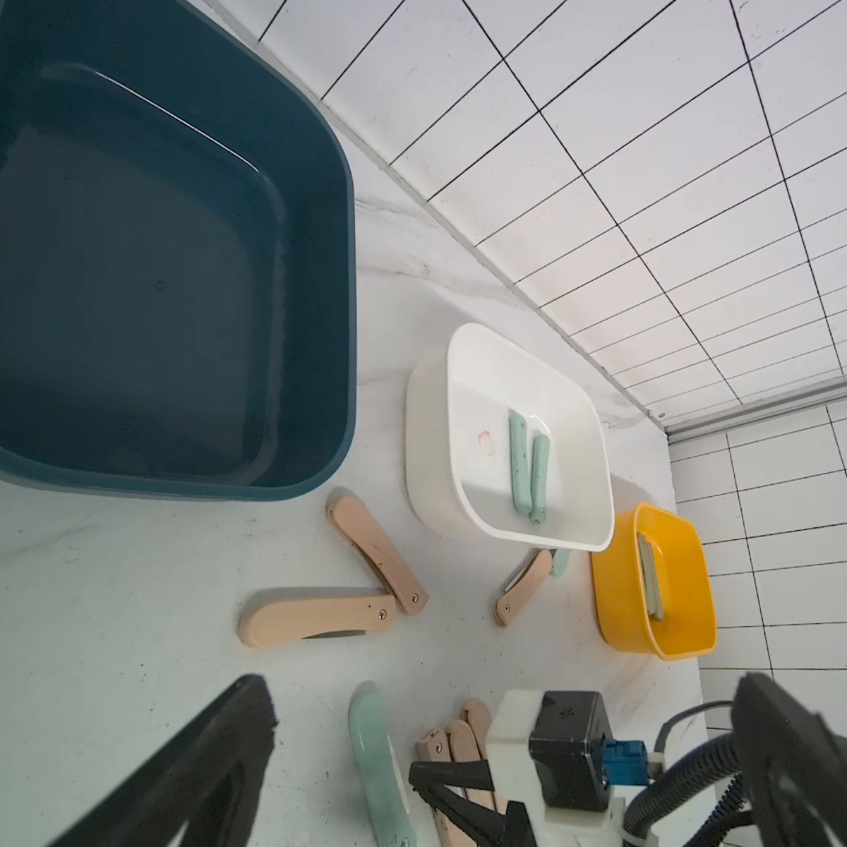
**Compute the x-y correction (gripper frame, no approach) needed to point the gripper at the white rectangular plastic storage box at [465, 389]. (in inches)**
left by 1.0, down by 3.6

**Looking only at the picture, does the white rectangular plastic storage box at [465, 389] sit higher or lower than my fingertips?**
higher

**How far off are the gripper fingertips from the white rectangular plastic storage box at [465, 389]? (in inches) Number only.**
14.8

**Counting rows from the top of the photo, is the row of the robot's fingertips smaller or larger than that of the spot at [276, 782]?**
smaller

